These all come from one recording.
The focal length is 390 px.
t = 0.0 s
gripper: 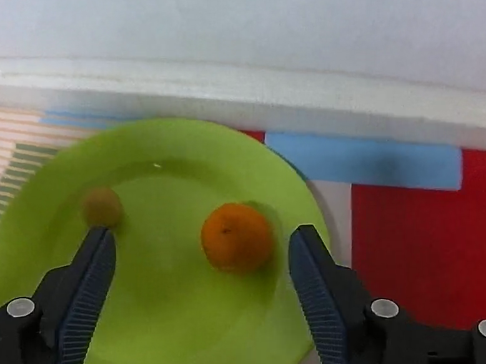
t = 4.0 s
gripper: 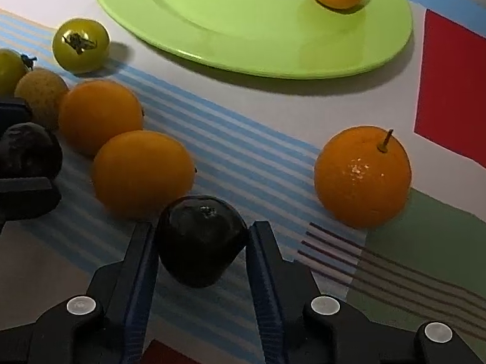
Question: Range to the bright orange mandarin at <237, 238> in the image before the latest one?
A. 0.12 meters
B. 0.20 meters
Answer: B. 0.20 meters

